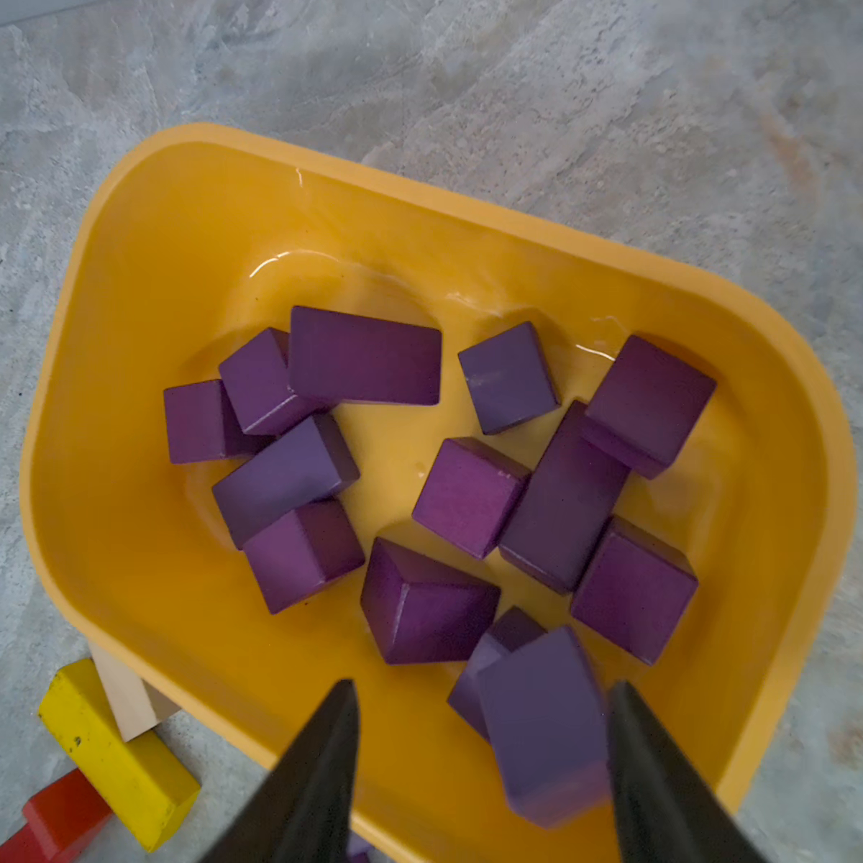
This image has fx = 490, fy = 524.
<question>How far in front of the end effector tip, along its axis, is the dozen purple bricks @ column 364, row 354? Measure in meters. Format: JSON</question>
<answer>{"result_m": 0.094}</answer>
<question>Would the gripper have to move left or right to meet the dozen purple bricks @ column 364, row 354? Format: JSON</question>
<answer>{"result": "left"}</answer>
